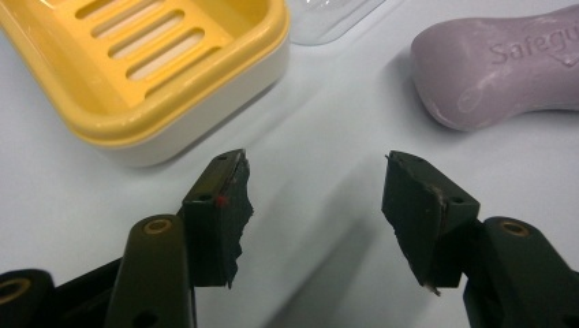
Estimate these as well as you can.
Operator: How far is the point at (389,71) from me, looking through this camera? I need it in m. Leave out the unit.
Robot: 0.145
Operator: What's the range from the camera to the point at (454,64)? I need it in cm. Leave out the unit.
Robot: 11.0
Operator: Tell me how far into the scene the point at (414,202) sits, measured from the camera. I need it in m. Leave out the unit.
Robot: 0.080
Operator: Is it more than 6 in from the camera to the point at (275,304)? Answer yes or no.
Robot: no
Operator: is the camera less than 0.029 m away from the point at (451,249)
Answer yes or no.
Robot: no
